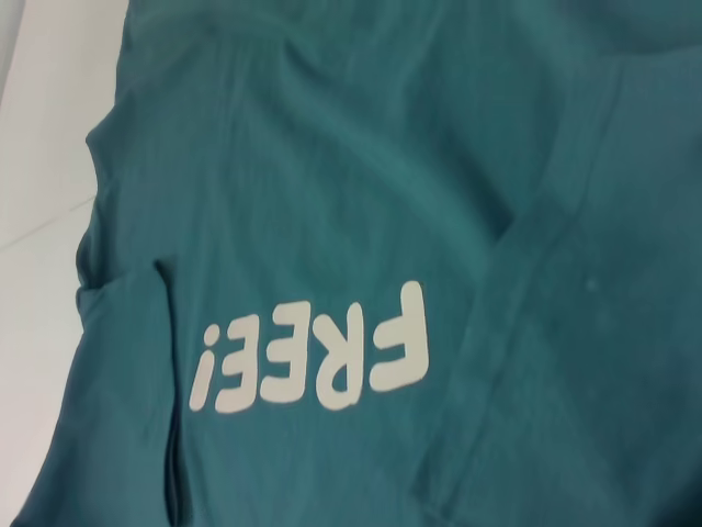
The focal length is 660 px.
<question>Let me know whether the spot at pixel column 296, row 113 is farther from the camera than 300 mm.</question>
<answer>Yep.</answer>
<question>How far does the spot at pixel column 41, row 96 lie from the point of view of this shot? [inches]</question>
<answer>It's about 30.7 in away.</answer>
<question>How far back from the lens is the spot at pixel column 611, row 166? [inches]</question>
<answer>I'd estimate 10.0 in.</answer>
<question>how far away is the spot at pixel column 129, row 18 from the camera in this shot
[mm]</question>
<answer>Depth: 649 mm.</answer>
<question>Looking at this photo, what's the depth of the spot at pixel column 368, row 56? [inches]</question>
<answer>14.8 in, roughly.</answer>
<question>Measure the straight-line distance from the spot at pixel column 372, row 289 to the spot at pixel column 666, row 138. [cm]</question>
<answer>Best guess: 14.5 cm.</answer>
